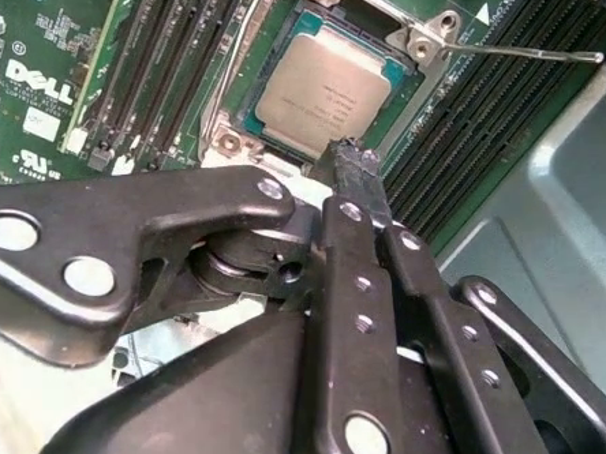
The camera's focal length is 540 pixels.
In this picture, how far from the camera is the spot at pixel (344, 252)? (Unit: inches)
It's 4.0 inches away.

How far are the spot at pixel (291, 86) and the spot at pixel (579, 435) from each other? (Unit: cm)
It comes to 15.0 centimeters.

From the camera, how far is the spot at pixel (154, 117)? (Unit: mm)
I'd say 216 millimeters.

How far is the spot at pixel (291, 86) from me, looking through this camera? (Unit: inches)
Looks like 8.0 inches.

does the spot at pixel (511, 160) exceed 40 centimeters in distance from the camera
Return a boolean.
false

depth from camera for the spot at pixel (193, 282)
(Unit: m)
0.109 meters or so.

